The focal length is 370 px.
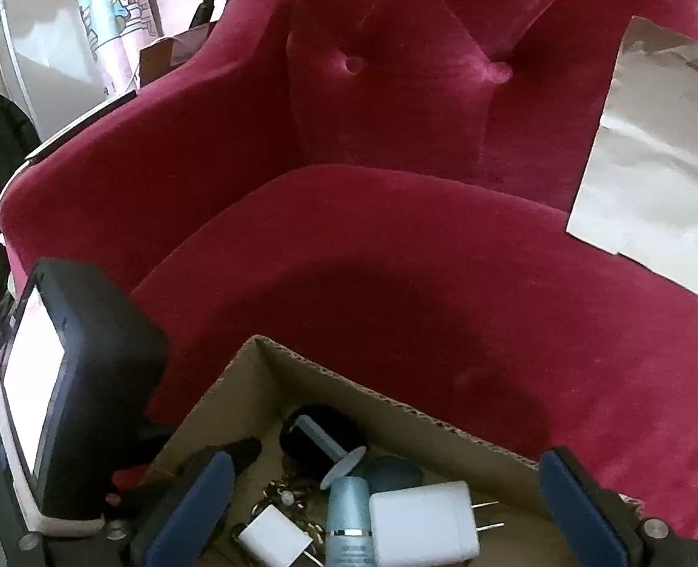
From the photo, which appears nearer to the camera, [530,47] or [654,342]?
[654,342]

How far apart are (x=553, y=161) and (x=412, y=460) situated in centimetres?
32.4

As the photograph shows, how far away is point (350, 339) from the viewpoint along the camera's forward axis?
10.58 inches

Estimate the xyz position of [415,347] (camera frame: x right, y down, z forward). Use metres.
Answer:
(0.046, 0.044, 0.252)

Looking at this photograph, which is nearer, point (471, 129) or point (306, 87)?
point (471, 129)

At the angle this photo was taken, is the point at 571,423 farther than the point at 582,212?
No

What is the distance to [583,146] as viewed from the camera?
0.300 metres

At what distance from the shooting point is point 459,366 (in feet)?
0.770

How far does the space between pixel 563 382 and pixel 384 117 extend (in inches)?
14.36

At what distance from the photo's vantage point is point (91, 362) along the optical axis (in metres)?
0.074

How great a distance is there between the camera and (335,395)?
7.25 inches

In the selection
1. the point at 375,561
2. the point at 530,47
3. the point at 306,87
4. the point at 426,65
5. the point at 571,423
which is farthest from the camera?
the point at 306,87

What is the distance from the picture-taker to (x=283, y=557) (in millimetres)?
142

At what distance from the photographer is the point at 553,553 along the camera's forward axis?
0.443 ft

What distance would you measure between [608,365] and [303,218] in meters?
0.322

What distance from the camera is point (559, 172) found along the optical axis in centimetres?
33.5

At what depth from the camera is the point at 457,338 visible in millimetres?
251

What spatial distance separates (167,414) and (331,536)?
16.5 centimetres

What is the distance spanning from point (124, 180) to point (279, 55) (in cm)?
26.9

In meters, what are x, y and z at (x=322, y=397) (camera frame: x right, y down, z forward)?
(-0.015, 0.063, 0.198)

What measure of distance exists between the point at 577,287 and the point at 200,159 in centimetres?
42.8

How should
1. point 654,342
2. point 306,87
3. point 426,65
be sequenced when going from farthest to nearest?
point 306,87, point 426,65, point 654,342

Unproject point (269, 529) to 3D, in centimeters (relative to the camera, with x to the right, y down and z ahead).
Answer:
(-4.3, 11.9, 15.2)
